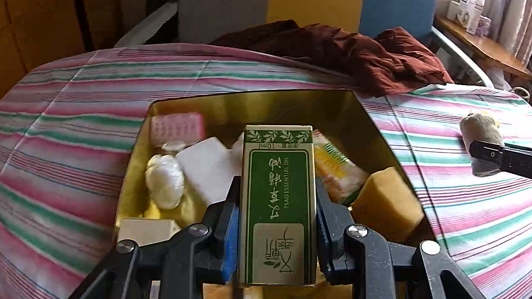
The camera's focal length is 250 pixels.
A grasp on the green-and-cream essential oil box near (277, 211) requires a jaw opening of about 1.2 inches.
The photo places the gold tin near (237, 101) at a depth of 12.7 inches.
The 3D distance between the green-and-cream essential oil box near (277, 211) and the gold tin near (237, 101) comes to 9.5 inches.
